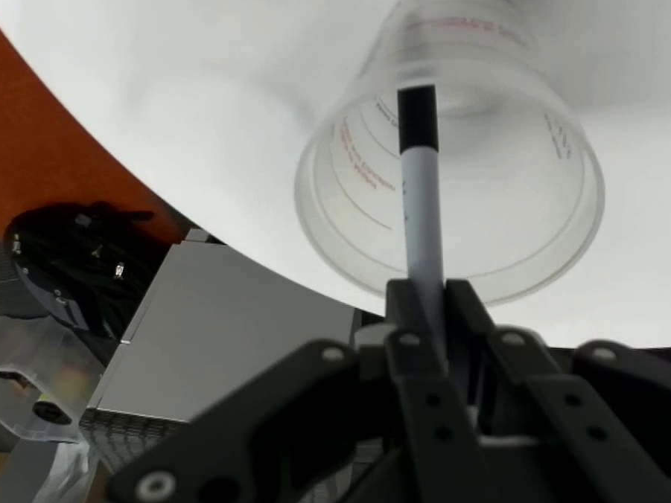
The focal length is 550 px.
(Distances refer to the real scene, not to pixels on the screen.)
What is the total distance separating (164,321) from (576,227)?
1.13 metres

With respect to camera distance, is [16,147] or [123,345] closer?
[123,345]

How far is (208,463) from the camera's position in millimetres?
88

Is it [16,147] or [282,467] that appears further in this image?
[16,147]

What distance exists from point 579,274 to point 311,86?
203 millimetres

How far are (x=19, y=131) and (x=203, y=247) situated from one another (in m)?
0.51

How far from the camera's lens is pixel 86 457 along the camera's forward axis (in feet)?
6.63

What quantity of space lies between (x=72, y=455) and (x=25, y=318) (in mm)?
563

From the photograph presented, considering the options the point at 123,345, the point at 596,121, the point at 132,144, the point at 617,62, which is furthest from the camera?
the point at 123,345

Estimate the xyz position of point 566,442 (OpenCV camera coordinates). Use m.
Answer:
(0.037, 0.030, 0.087)

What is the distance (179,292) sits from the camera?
1248mm

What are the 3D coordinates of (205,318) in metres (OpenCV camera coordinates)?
(-0.287, 0.149, 1.207)

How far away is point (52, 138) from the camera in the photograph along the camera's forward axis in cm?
129.3

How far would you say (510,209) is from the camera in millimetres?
197

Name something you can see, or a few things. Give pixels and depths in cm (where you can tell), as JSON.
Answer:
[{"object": "cup", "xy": [488, 165]}, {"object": "pen", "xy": [422, 202], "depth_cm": 16.0}]

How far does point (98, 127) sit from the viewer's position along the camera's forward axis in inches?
12.42

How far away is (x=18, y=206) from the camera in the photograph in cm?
148.5

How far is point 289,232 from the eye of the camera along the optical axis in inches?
14.07
